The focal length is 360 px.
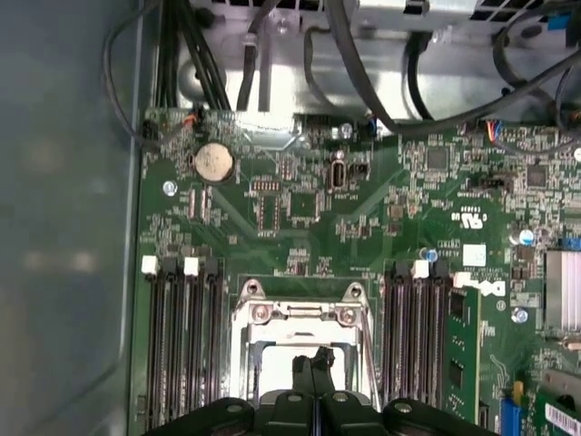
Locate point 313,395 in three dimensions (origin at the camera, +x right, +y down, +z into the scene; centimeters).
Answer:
(0.8, 5.7, 11.8)

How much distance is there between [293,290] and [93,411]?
10.9 cm

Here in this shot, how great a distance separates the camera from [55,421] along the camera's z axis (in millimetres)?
131

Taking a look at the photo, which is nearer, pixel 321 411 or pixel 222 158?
pixel 321 411

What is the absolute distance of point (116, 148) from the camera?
173 mm

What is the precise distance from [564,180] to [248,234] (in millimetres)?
184

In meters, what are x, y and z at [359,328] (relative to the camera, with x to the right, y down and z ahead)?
(0.038, 0.057, 0.193)

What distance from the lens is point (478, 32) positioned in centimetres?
21.9

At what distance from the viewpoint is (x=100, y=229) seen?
16.0cm

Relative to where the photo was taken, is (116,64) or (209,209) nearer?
(116,64)

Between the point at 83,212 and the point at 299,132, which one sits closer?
the point at 83,212

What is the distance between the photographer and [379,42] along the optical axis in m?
0.217

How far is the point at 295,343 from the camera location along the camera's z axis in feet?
0.618

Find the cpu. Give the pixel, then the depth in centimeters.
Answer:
[277,368], 18.6 centimeters

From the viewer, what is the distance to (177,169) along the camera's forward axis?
7.75 inches

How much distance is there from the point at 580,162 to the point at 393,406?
19.3 cm

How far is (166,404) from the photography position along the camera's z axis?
19.0cm

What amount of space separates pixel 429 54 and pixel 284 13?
92mm
